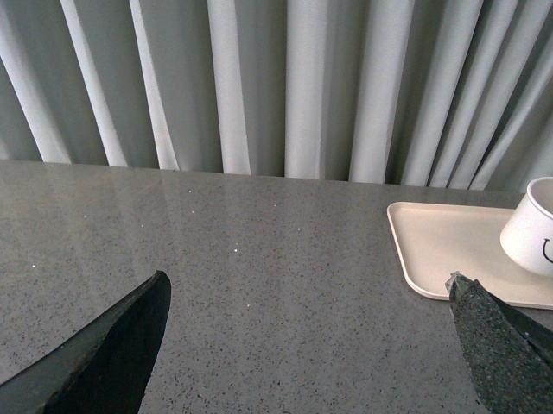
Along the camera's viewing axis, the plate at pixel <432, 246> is 0.506 meters out.
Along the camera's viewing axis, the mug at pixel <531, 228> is 0.382 meters out.
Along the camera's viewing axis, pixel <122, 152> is 0.713 meters out.
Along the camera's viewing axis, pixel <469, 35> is 0.506 meters out.
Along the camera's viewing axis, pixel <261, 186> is 0.671 meters out.
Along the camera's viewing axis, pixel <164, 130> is 0.659 meters out.
